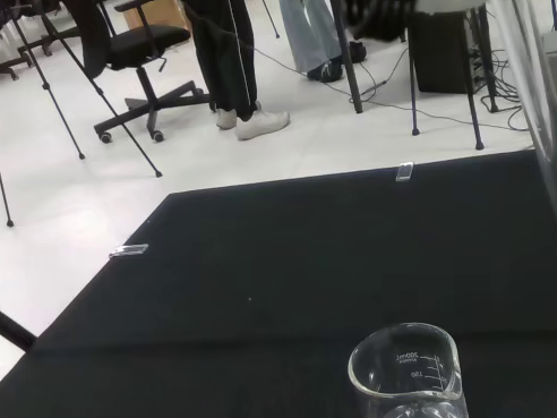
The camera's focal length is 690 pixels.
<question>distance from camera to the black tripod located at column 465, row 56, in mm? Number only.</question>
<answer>2856</answer>
